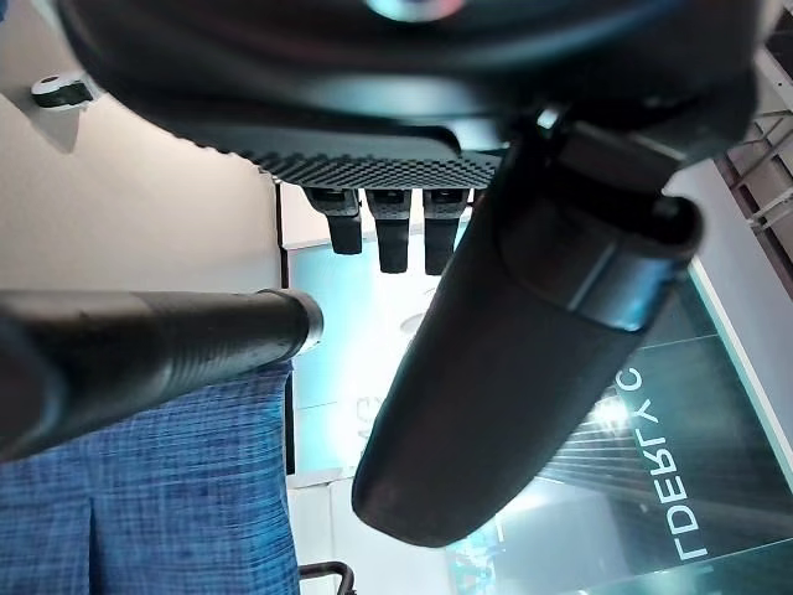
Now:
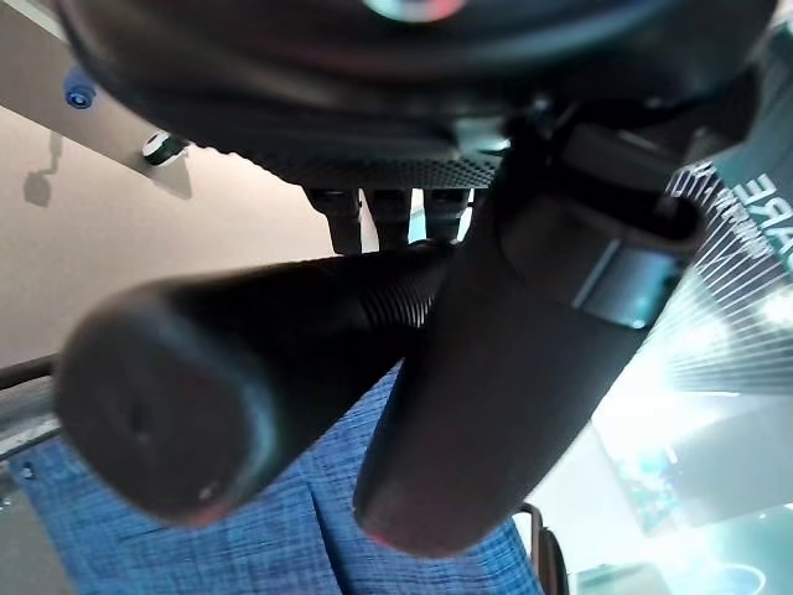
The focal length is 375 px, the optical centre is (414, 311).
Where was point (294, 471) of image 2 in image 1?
[78, 483]
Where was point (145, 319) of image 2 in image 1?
out of view
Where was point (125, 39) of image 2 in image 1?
on the gripper
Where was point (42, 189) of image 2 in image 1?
out of view
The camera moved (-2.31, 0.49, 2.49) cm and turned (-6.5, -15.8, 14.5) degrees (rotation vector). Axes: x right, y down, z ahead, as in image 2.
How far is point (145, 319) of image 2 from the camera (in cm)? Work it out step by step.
Same point in image 1: out of view, so can't triangulate
Depth ≈ 5.2 cm
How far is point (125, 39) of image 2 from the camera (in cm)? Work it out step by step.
Same point in image 1: it moves with the camera, so can't triangulate
Depth ≈ 4.7 cm
